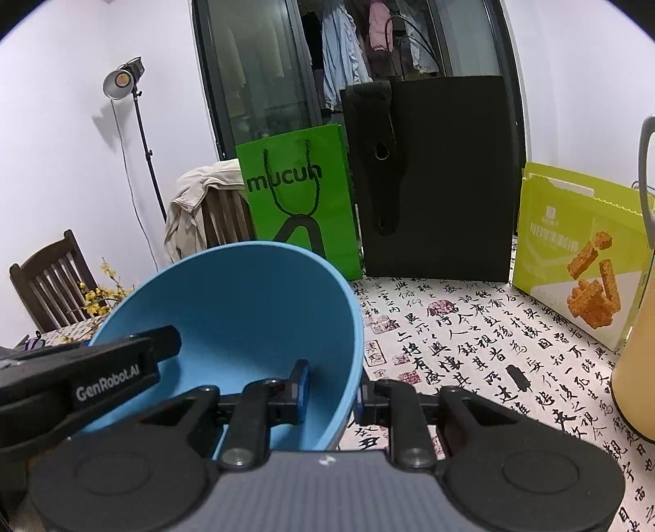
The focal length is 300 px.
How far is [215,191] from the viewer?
116.3 cm

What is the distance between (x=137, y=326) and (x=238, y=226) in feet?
3.811

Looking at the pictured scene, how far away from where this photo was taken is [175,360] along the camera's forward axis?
16.6 cm

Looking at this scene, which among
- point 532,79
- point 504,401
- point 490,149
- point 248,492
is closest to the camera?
point 248,492

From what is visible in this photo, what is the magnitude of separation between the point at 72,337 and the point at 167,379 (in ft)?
2.310

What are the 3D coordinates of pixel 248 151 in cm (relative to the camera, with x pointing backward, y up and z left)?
(-46.2, 24.3, 13.6)

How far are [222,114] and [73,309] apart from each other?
1.470 metres

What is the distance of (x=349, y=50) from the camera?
1.910 m

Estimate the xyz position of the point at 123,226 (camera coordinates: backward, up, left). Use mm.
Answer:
(-1476, 408, 1215)

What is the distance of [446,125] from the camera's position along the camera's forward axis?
374mm

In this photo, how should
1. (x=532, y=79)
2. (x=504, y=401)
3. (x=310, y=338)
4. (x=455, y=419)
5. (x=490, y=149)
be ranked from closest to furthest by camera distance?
(x=455, y=419) → (x=310, y=338) → (x=504, y=401) → (x=490, y=149) → (x=532, y=79)

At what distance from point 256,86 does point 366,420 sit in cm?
214.9

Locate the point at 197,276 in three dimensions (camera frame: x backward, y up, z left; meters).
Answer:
(-0.167, 0.011, 0.077)

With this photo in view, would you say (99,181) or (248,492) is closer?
(248,492)

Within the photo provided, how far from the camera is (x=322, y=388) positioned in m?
0.141

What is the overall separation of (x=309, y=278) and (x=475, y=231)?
0.391m

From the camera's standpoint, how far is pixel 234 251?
16.3 centimetres

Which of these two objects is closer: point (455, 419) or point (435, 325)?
point (455, 419)

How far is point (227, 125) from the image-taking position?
66.26 inches

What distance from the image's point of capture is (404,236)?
0.494 metres

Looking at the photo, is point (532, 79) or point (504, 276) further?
point (532, 79)

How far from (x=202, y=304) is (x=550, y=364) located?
36.9cm

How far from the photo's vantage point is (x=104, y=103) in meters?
1.179
